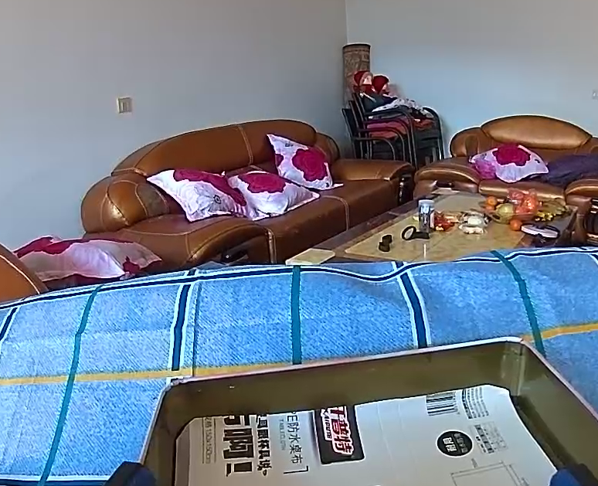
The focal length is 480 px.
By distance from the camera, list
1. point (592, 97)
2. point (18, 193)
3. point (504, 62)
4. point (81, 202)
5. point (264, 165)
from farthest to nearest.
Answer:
point (504, 62) → point (592, 97) → point (264, 165) → point (81, 202) → point (18, 193)

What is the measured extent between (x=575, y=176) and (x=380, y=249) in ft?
6.993

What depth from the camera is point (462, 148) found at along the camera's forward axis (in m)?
3.619

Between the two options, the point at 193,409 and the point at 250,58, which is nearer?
the point at 193,409

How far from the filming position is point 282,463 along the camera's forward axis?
227 millimetres

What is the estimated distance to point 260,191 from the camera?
2.515m

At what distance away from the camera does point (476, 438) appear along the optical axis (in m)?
0.227

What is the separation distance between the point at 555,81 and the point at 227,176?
2.885 metres

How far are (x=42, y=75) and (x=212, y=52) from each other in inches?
50.06

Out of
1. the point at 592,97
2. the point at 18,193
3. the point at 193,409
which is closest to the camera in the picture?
the point at 193,409

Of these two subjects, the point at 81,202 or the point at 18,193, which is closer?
the point at 18,193

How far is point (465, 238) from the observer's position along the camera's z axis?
5.351ft

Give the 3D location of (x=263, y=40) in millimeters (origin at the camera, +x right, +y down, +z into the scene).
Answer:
(-301, -1591, 3473)

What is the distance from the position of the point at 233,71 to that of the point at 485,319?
3293 mm

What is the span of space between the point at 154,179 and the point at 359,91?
2240 mm

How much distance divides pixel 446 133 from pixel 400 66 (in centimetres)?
77.6

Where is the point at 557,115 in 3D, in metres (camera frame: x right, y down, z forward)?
(2.140, -1.181, 3.533)

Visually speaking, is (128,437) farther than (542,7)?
No

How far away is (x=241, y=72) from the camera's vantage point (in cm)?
332.3

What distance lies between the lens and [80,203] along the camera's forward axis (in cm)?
241.6

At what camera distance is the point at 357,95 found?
3945 mm

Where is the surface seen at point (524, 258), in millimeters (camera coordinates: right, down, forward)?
(166, 7, 326)

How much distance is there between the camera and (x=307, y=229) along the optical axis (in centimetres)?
240.7
